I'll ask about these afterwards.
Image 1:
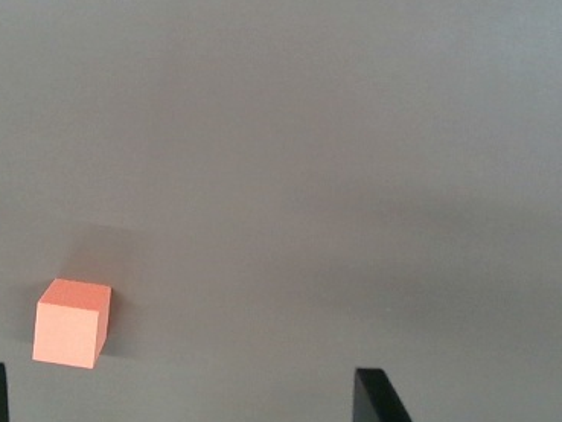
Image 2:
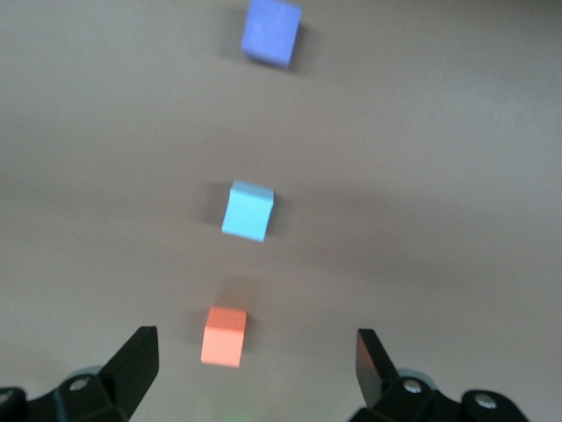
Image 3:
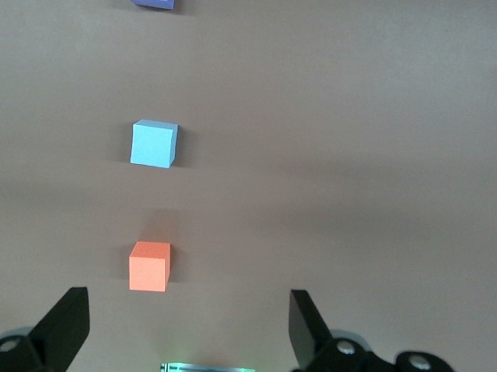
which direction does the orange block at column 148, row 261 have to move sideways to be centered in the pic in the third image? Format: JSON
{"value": "right"}
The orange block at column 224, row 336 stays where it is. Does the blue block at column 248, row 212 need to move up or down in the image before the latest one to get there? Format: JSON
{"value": "down"}
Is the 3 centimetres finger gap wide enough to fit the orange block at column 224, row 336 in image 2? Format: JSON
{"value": false}
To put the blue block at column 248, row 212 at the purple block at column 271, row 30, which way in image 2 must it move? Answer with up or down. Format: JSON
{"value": "up"}
